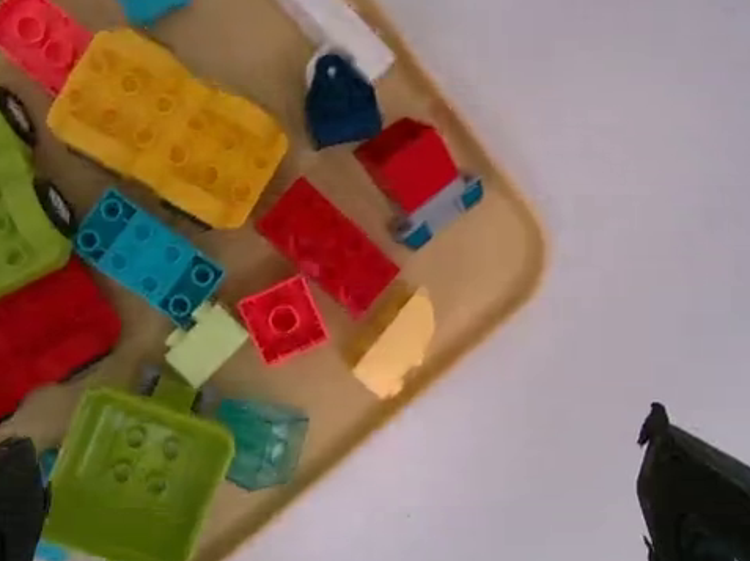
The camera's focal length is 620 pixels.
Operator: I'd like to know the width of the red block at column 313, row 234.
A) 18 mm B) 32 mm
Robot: B
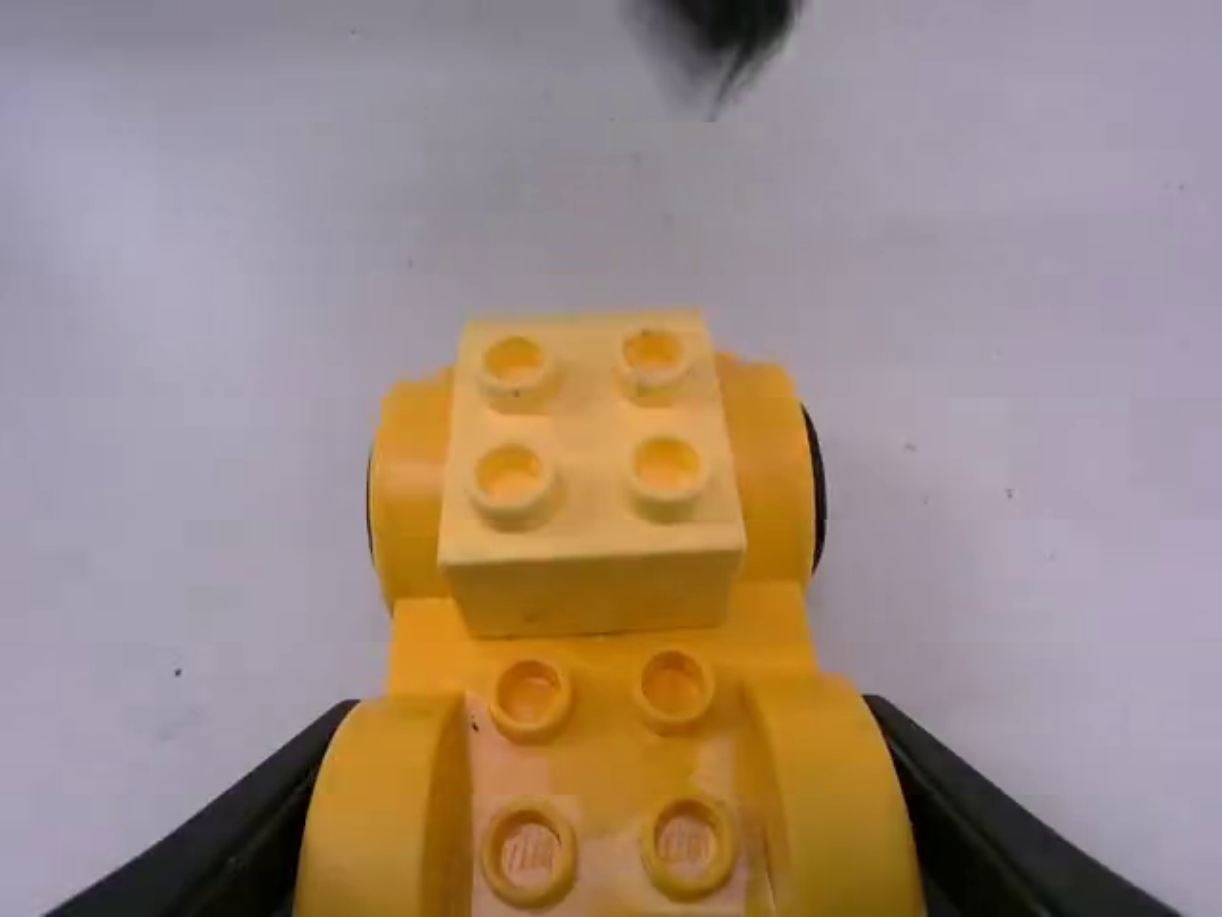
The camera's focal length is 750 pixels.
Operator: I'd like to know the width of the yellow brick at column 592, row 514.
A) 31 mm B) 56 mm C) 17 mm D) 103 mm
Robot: A
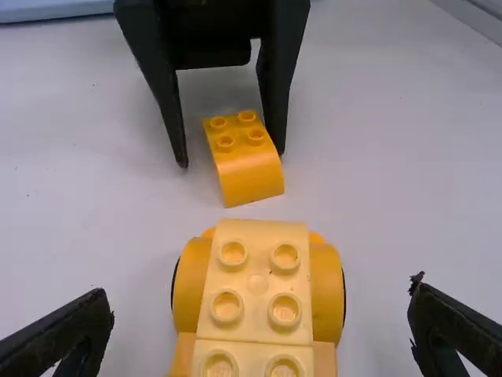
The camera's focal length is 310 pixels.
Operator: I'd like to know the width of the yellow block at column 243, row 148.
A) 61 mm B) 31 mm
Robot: B
